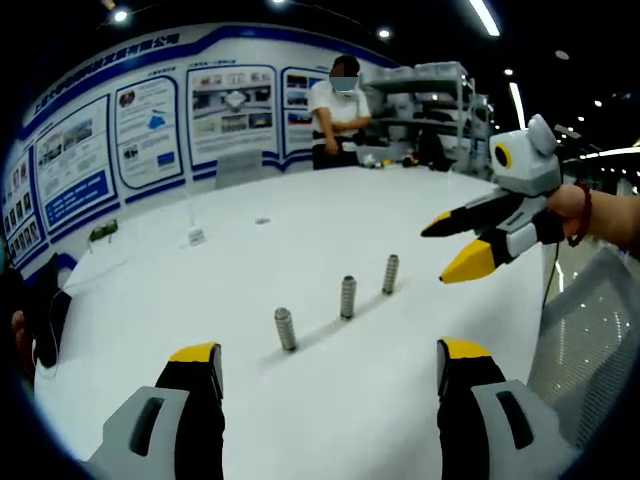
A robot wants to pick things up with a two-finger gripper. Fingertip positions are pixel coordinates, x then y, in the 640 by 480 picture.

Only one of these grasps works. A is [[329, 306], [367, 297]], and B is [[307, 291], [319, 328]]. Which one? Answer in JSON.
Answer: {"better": "A", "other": "misses"}

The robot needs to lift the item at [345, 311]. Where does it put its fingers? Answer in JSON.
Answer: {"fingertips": [[339, 290], [356, 310]]}

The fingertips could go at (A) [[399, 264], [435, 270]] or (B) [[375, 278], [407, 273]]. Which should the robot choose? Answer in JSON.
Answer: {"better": "B", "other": "misses"}

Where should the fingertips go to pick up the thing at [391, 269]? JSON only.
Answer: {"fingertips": [[370, 271], [410, 279]]}

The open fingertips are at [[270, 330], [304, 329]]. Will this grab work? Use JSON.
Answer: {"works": true}

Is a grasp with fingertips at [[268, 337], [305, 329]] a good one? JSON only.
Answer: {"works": true}

